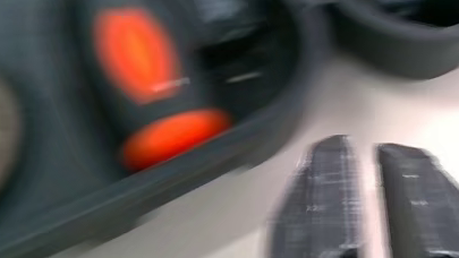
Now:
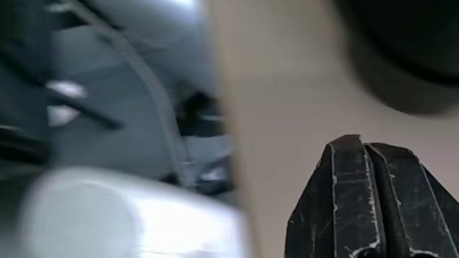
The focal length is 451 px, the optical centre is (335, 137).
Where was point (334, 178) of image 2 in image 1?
on the gripper
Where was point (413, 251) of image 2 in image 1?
on the gripper
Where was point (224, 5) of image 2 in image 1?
out of view
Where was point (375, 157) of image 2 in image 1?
on the gripper
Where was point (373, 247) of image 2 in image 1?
on the gripper
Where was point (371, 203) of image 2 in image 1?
on the gripper
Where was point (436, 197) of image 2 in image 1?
on the gripper
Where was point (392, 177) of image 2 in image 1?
on the gripper
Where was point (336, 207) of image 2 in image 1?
on the gripper
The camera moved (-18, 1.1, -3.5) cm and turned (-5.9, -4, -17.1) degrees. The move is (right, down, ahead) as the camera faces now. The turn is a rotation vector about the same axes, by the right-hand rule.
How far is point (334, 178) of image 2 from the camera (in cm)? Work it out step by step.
Match in image 1: it moves with the camera, so can't triangulate
Depth by eye: about 7.6 cm
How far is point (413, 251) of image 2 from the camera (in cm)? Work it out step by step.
Match in image 1: it moves with the camera, so can't triangulate
Depth by eye: about 6.4 cm
